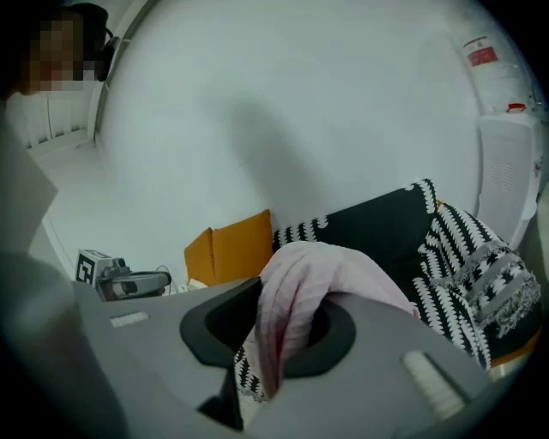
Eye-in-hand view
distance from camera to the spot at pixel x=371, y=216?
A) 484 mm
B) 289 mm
A)
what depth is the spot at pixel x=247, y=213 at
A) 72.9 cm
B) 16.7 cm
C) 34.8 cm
A)
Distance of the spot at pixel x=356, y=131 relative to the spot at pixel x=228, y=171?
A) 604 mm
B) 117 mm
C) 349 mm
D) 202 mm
A)
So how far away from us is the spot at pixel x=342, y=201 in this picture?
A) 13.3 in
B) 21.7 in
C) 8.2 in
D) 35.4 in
B)
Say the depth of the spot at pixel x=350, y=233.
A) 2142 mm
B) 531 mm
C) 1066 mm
B)
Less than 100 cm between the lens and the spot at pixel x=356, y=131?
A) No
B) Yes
B)
